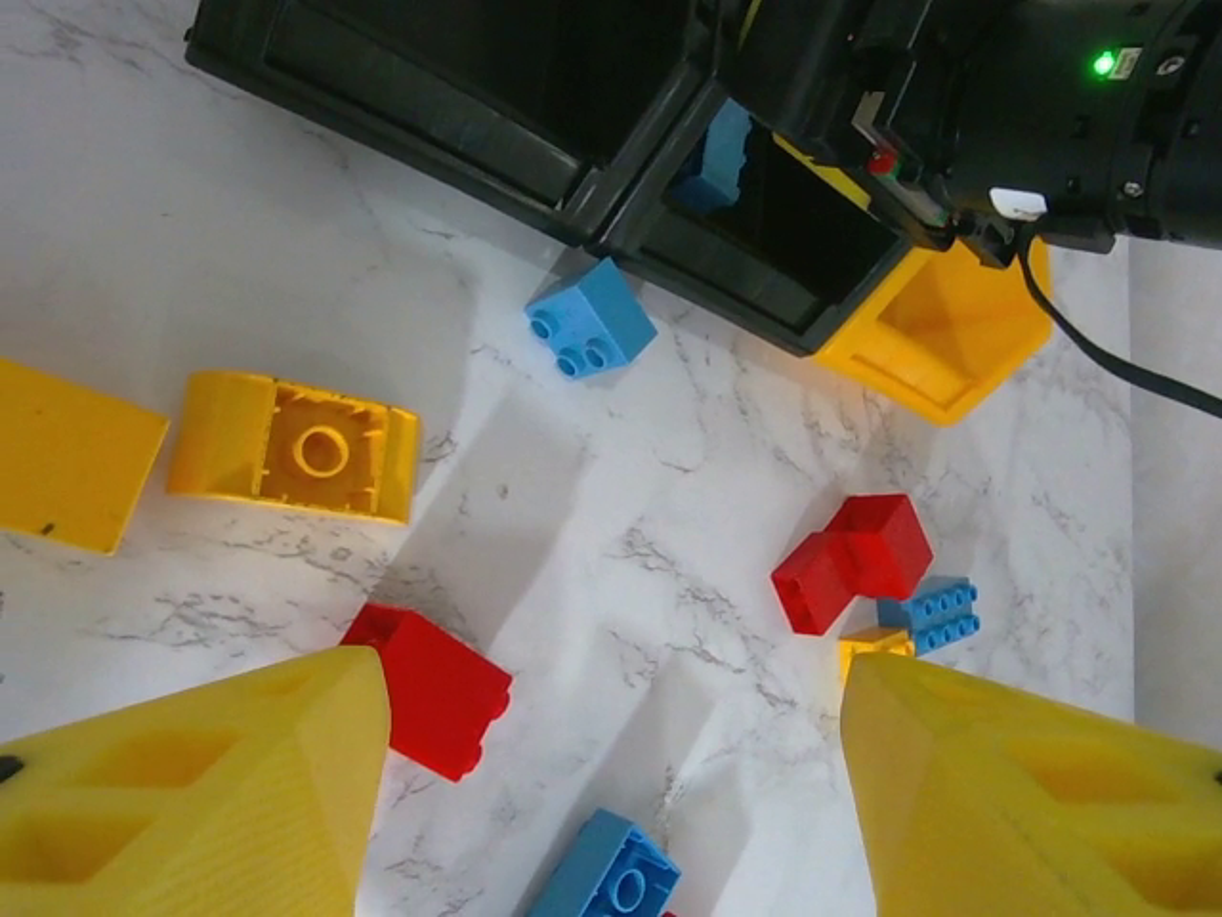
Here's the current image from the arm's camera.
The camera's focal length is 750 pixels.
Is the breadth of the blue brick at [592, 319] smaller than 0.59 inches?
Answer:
no
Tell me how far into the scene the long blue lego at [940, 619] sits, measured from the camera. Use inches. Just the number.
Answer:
15.1
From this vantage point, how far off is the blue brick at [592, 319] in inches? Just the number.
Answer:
9.6
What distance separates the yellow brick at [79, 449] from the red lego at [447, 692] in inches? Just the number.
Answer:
4.1
